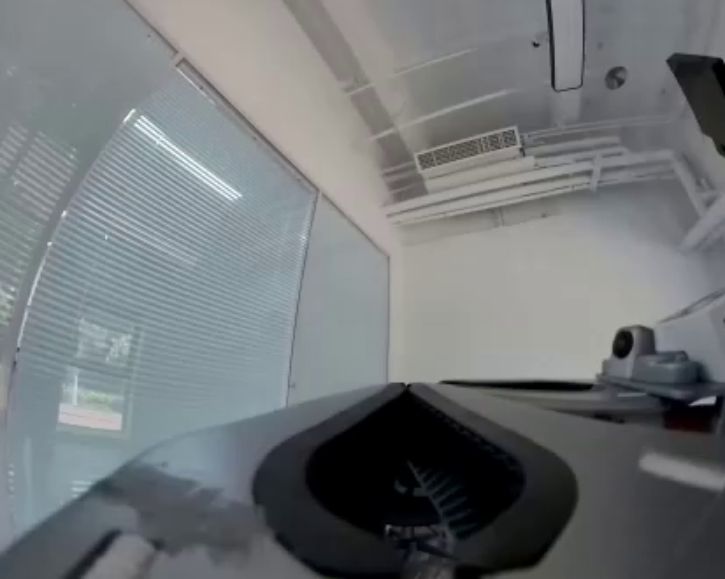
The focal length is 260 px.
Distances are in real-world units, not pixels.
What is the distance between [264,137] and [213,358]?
3.622 feet

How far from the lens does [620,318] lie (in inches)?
64.63

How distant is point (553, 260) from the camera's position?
2.034 metres

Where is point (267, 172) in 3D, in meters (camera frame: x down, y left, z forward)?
(-0.601, 0.517, 1.294)

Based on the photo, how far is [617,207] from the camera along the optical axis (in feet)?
5.924

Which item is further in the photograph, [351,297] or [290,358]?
[351,297]

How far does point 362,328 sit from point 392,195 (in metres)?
1.471

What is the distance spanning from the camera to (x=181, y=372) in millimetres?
881

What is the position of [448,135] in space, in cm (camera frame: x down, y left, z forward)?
(-148.7, -81.9, 220.1)

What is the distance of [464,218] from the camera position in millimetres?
2573

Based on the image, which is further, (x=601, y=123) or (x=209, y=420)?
(x=601, y=123)

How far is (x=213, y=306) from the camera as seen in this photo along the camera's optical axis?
102.3 centimetres

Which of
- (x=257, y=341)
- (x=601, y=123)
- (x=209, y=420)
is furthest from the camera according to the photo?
(x=601, y=123)

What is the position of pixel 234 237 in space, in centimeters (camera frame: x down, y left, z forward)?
(-21.5, 57.2, 112.1)

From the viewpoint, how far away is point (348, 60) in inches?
66.46

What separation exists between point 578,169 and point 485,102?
3.333 feet

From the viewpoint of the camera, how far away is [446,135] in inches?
86.73

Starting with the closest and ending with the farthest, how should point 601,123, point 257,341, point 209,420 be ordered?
point 209,420 → point 257,341 → point 601,123

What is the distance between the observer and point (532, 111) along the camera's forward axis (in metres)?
1.762

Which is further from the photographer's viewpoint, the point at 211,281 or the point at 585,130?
the point at 585,130

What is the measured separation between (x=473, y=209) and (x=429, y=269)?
730 mm

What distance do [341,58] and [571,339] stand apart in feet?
9.969

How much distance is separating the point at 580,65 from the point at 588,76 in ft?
2.593
